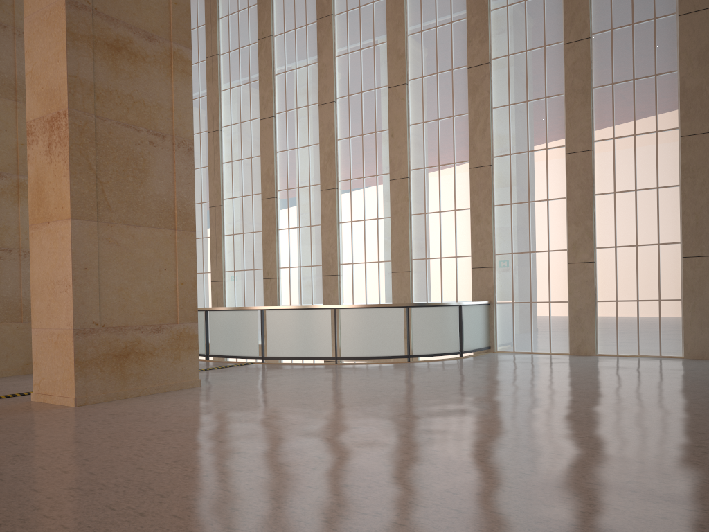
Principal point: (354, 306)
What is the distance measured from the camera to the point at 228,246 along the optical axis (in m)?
28.4

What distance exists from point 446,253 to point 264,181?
30.8ft

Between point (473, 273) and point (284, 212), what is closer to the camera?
point (473, 273)

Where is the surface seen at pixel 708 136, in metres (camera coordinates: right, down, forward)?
(10.05, -4.81, 17.39)

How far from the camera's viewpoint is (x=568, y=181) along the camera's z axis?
19.6m

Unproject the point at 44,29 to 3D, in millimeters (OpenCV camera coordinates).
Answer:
(-5981, -5340, 11827)

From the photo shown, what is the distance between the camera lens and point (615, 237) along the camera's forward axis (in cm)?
1894

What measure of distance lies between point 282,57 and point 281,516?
2461 centimetres

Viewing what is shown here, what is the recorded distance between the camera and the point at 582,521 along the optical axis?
507 cm

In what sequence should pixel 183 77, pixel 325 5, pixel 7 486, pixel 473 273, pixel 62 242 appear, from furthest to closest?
pixel 325 5 → pixel 473 273 → pixel 183 77 → pixel 62 242 → pixel 7 486

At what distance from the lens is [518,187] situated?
814 inches

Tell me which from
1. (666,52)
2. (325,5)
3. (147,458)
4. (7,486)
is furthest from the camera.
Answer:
(325,5)

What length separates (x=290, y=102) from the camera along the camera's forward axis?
26.2m

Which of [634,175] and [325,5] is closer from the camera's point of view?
[634,175]

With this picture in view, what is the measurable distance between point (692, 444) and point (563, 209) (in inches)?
528

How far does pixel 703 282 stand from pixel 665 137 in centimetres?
444

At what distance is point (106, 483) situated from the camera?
6446 millimetres

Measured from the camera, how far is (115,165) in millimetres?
12285

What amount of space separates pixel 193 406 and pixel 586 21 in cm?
1683

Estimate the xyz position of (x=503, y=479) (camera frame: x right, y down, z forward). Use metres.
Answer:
(1.53, 1.78, 6.30)

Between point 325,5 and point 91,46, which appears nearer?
point 91,46

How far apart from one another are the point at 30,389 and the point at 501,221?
1508 cm

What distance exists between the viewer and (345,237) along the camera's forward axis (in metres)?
24.7
